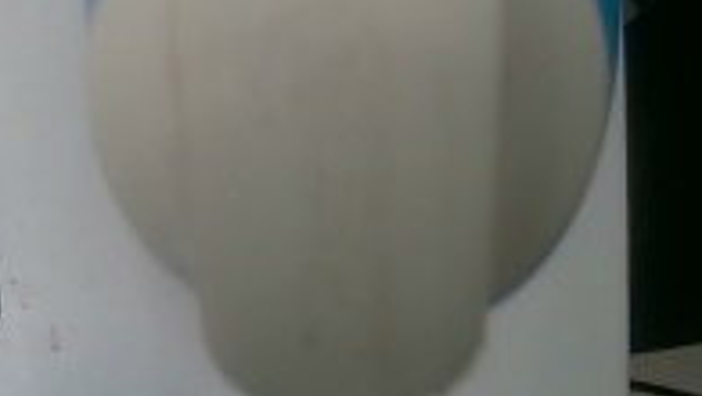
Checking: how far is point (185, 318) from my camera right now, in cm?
30cm
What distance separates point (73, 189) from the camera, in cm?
29cm
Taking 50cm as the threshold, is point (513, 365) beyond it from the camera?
no
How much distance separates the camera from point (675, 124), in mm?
417mm
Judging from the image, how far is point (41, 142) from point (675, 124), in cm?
31cm
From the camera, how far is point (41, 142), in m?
0.28m
